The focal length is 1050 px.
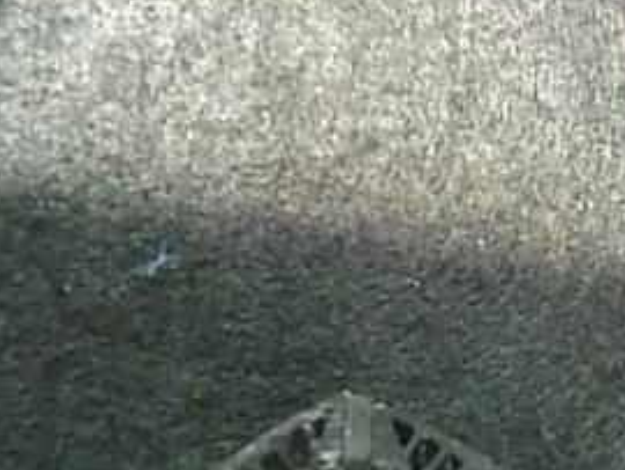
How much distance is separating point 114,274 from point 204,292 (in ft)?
0.039

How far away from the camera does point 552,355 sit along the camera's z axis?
0.147 meters

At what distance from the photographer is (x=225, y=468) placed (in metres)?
0.113

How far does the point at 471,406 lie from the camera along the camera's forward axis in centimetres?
14.4

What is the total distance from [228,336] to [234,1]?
4.6cm

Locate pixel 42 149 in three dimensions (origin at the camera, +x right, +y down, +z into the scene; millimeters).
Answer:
(-35, -11, 141)

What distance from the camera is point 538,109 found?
152 mm

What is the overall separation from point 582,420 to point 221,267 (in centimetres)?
5.5

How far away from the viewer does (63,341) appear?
0.138 metres

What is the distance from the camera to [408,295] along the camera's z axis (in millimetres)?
145

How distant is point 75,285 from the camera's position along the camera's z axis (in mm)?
139

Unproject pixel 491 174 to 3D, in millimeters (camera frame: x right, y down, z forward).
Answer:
(26, -9, 149)

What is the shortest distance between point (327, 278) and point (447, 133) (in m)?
0.027

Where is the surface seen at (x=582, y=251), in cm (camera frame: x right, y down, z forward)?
(3.9, 0.2, 15.0)

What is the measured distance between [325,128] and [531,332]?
0.134 ft

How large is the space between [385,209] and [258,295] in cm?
2.1

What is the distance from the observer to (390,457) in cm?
11.9

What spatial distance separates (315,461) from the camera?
0.117 metres
